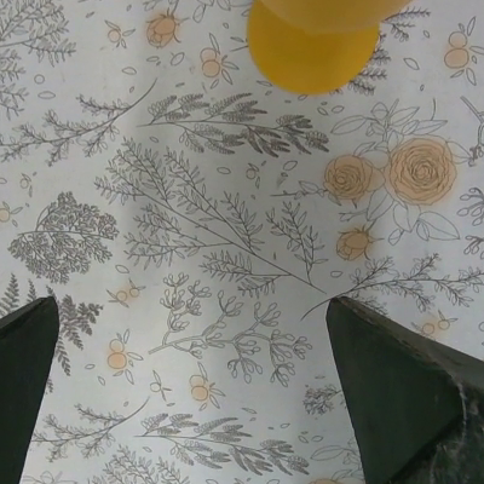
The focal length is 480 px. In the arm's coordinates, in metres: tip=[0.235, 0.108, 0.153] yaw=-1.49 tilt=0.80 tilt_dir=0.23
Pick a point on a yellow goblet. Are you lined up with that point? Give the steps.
Yellow goblet: at (321, 6)
Where the gripper would land, going straight down: (233, 256)
Gap right in the image ≈ 0.037 m
Gap up in the image ≈ 0.089 m
Image right, in the arm's axes = (cos(yaw), sin(yaw)) = (cos(-1.49), sin(-1.49)) = (0.081, -0.997)
Image up, in the arm's axes = (-sin(yaw), cos(yaw)) = (0.997, 0.081)
Move = gap right × image right + gap up × image up = 0.037 × (0.081, -0.997) + 0.089 × (0.997, 0.081) = (0.092, -0.030) m
New position = tip + move = (0.235, 0.108) + (0.092, -0.030) = (0.327, 0.078) m
Length of the move = √(0.092² + (-0.030)²) = 0.097 m
Lined up (within 0.02 m)? 0.097 ≥ 0.02, so no
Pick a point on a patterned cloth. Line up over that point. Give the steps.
Patterned cloth: at (52, 121)
Where the gripper would land, going straight down: (233, 256)
Gap right in the image ≈ -0.115 m
Gap up in the image ≈ 0.086 m
Image right, in the arm's axes = (cos(yaw), sin(yaw)) = (cos(-1.49), sin(-1.49)) = (0.081, -0.997)
Image up, in the arm's axes = (-sin(yaw), cos(yaw)) = (0.997, 0.081)
Move = gap right × image right + gap up × image up = -0.115 × (0.081, -0.997) + 0.086 × (0.997, 0.081) = (0.076, 0.122) m
New position = tip + move = (0.235, 0.108) + (0.076, 0.122) = (0.311, 0.230) m
Length of the move = √(0.076² + 0.122²) = 0.144 m
Already lined up (within 0.02 m)? 0.144 ≥ 0.02, so no
